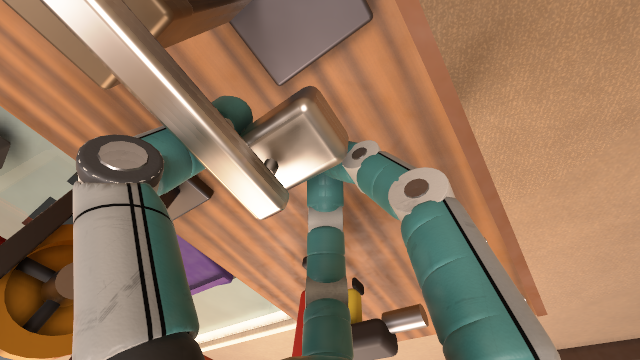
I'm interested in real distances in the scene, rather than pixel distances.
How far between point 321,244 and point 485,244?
0.07 metres

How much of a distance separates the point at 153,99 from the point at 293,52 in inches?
9.09

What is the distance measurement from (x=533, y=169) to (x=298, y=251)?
129.6 cm

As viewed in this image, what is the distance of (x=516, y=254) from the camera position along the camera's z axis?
453 mm

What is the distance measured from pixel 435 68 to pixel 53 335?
0.46 metres

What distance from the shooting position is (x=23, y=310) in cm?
24.5

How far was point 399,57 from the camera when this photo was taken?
0.29m

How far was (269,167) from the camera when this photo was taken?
101 mm

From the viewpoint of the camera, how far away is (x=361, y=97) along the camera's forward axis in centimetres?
31.5

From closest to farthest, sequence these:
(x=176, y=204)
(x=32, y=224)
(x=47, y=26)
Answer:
(x=47, y=26) → (x=32, y=224) → (x=176, y=204)

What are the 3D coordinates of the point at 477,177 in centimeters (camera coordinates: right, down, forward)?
(21.3, -0.3, 36.8)

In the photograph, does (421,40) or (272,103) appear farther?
(272,103)

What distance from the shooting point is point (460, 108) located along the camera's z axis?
0.31 m

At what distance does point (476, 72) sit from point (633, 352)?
2.63 m

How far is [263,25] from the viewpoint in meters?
0.27

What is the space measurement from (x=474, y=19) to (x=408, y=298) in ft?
3.08

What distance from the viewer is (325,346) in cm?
9.6

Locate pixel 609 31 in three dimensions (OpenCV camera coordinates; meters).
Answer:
(0.977, -0.501, 0.920)

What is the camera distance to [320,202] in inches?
5.02

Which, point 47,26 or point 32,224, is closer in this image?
point 47,26

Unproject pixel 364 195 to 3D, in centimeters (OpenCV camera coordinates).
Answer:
(6.6, 2.3, 40.3)

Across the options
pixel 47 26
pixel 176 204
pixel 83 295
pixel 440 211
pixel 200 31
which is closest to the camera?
pixel 83 295

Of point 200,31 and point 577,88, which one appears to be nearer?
point 200,31
